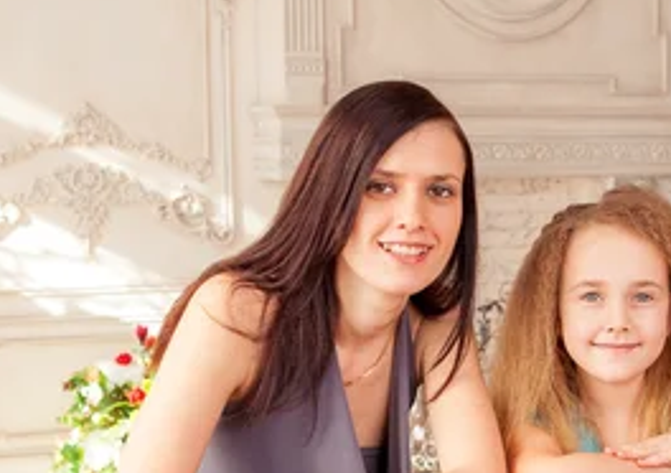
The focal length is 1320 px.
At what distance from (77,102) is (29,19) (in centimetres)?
35

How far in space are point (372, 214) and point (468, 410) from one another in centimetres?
31

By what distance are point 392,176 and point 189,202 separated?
347 centimetres

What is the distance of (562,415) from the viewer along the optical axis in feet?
6.41

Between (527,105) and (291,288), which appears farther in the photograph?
(527,105)

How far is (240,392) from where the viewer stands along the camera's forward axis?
73.9 inches

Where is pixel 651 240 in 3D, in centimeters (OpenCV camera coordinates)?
(47, 1, 193)

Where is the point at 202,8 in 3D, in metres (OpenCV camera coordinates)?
(-0.51, -0.88, 5.23)

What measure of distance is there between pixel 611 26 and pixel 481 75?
62 cm

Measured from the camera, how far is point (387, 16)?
5301 millimetres

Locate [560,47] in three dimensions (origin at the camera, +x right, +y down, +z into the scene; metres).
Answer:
(0.94, -0.79, 5.49)

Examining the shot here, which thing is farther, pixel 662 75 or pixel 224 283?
pixel 662 75

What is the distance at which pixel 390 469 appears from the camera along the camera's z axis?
2.11 metres

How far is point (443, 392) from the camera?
1.92 m

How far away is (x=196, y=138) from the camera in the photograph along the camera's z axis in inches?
207

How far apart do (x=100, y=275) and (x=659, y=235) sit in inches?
139

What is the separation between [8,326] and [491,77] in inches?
83.5

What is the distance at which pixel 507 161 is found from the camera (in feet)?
17.7

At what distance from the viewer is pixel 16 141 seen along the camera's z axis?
5073mm

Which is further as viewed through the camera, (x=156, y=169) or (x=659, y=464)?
(x=156, y=169)

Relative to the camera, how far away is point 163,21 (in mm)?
5195
